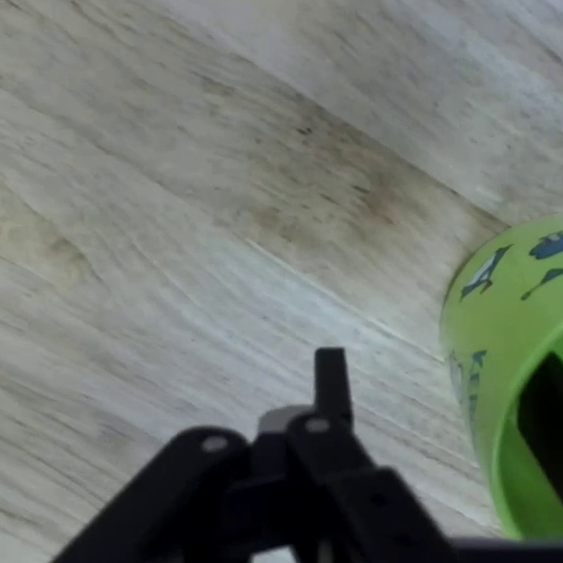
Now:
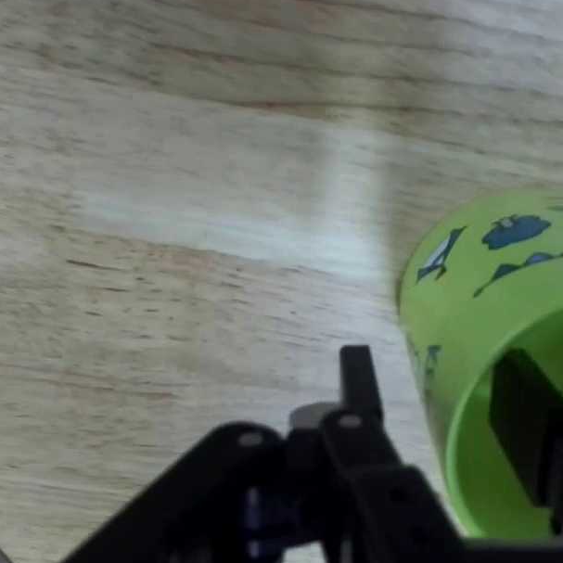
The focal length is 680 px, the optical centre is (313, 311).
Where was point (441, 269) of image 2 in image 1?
moved
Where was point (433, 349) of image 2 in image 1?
moved
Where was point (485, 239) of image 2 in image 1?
moved
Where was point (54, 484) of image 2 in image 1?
out of view
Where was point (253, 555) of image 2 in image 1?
on the gripper
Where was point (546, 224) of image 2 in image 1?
moved
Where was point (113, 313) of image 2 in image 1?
out of view
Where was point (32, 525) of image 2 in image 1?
out of view
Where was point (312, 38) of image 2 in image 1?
out of view
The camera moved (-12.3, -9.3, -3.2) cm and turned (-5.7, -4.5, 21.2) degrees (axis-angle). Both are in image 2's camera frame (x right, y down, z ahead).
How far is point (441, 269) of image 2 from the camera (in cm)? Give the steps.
Match in image 1: it moved, so can't triangulate
Depth by eye ~ 20.8 cm
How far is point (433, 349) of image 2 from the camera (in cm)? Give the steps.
Match in image 1: it moved, so can't triangulate
Depth by eye ~ 18.4 cm
